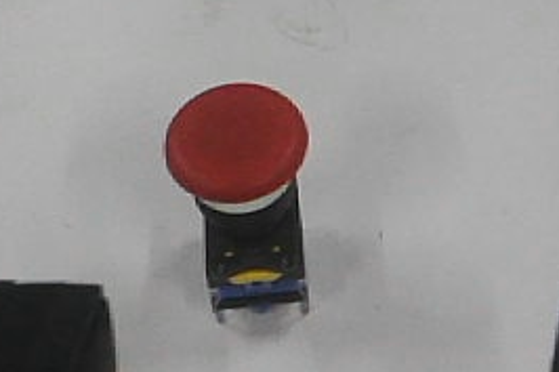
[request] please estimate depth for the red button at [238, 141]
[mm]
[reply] approximately 274 mm
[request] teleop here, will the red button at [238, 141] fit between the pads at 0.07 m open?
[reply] yes
